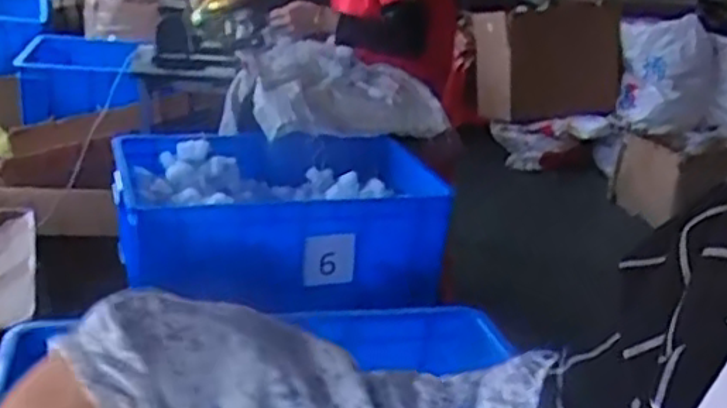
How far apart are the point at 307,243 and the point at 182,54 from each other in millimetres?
709

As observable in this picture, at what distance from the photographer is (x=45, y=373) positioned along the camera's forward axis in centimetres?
30.8

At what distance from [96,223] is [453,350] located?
1.184 m

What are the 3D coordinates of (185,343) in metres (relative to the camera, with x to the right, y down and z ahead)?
(-0.071, 0.056, 0.320)

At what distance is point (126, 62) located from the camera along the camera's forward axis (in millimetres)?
2070

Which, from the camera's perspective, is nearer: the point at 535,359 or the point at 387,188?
the point at 535,359

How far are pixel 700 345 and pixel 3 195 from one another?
1787mm

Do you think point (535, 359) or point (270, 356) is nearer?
point (270, 356)

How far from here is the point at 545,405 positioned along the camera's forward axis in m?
0.331

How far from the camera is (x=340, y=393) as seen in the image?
1.144ft

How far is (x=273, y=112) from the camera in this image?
1.808 meters

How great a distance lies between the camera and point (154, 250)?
4.428 feet

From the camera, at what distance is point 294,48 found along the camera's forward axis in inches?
79.02

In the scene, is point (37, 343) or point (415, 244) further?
point (415, 244)

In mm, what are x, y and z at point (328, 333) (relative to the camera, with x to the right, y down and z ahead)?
(-45, 167, 1035)

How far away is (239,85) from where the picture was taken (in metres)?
1.885

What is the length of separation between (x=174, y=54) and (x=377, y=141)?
1.735ft

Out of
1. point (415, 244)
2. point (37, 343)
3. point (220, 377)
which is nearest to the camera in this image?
point (220, 377)

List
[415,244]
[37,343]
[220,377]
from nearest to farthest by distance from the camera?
1. [220,377]
2. [37,343]
3. [415,244]

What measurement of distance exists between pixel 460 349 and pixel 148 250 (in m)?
0.572

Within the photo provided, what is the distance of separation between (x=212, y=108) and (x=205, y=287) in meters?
0.711

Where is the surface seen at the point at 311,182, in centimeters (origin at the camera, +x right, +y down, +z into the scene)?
(-11.5, -4.7, 177.2)

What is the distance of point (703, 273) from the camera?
0.842 feet
